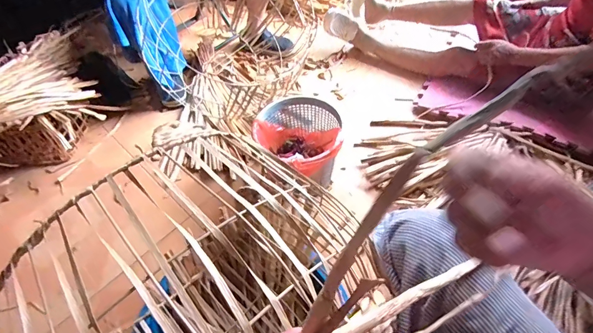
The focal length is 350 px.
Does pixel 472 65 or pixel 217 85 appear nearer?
pixel 472 65

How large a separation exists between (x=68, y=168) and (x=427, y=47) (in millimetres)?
1474

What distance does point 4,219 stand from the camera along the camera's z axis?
43.48 inches

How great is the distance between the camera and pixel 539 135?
1028 millimetres

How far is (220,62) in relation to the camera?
1.444m

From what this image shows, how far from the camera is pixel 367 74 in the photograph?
1341 millimetres

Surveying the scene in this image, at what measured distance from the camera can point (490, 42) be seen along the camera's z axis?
112.5cm

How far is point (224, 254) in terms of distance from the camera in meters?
0.841

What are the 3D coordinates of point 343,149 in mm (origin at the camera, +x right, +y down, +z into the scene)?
(150, -53, 1144)

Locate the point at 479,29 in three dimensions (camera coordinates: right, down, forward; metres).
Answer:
(0.618, -0.462, 1.194)

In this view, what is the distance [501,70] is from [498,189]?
1077mm

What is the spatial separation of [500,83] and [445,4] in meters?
0.332

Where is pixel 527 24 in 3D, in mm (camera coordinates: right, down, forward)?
(756, -466, 1161)

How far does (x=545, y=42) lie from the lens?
45.10 inches

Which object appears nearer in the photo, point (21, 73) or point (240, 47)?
point (21, 73)

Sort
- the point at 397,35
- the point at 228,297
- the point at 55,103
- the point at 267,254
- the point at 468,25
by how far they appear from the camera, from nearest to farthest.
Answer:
the point at 228,297
the point at 267,254
the point at 55,103
the point at 468,25
the point at 397,35

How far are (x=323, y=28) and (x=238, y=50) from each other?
0.368 metres

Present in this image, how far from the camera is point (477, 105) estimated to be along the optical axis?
3.891 feet

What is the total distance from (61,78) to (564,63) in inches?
62.34

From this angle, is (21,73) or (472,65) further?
(472,65)

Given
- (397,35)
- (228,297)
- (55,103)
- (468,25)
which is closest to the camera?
(228,297)

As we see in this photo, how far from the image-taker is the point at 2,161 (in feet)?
3.624

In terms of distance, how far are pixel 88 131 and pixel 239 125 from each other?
55.0cm
